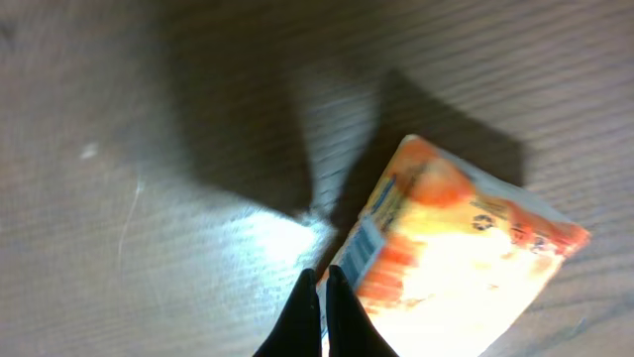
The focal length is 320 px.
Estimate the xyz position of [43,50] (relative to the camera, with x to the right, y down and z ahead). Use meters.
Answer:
(-0.073, -0.034, 0.085)

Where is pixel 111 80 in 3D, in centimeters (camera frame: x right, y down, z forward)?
(-5.7, -2.7, 8.9)

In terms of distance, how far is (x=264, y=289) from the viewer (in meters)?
0.123

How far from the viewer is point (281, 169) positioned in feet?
0.338

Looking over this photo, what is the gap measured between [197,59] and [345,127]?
0.046 meters

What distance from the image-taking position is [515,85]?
97 mm

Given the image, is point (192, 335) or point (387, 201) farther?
point (192, 335)

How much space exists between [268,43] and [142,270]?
0.091 m

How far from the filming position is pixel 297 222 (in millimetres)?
112

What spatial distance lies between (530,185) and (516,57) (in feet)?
0.148

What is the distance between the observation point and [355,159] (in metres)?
0.103

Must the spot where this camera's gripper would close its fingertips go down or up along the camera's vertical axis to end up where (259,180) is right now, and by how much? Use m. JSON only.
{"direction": "up", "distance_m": 0.034}

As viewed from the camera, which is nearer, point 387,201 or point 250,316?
point 387,201

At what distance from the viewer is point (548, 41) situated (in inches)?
3.62

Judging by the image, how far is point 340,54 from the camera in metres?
0.090

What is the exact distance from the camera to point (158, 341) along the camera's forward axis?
5.15 inches

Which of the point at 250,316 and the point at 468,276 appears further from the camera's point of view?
the point at 250,316

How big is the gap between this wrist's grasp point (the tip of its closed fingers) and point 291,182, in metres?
0.035

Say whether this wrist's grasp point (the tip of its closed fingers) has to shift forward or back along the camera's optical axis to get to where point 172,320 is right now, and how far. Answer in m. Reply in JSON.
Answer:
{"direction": "forward", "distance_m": 0.032}

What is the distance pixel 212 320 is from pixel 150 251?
0.127 feet

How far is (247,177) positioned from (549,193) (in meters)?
0.106

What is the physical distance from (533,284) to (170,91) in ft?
0.393

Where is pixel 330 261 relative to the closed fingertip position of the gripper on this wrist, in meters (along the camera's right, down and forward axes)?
(0.006, -0.004, 0.025)

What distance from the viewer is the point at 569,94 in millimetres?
99

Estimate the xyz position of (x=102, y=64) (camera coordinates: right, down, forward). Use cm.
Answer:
(-5.8, -3.1, 8.8)
